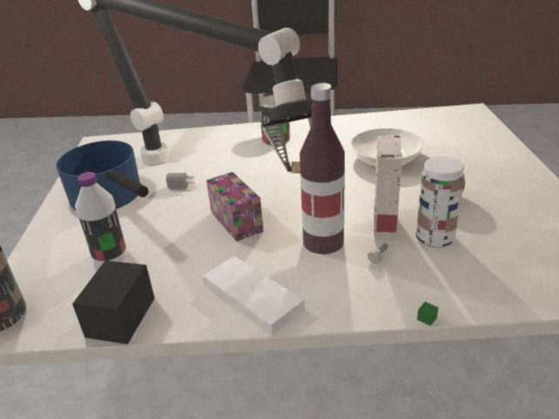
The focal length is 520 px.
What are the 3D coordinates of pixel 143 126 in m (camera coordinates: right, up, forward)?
(-0.323, 0.198, 1.221)

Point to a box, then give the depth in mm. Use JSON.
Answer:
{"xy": [235, 206], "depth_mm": 956}

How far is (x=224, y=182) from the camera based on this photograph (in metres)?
1.03

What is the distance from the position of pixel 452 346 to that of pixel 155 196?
1.07 metres

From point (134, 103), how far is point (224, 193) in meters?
0.39

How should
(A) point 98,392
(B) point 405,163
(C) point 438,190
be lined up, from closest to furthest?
(C) point 438,190, (B) point 405,163, (A) point 98,392

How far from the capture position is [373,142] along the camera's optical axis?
1.27 m

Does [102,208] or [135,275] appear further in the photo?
[102,208]

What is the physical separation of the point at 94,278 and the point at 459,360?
48.30 inches

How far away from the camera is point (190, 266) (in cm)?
94.1

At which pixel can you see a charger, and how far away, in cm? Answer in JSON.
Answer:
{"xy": [178, 181], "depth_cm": 115.5}

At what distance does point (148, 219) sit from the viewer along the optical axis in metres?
1.08

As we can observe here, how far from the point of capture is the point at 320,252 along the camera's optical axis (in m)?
0.95

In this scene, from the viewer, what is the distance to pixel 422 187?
2.980ft

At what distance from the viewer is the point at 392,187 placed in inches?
35.93

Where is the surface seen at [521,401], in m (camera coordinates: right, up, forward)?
(0.673, -0.535, 1.506)

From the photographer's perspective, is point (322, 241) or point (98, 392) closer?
point (322, 241)

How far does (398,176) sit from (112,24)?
733mm

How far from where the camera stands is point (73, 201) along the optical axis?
1.11m
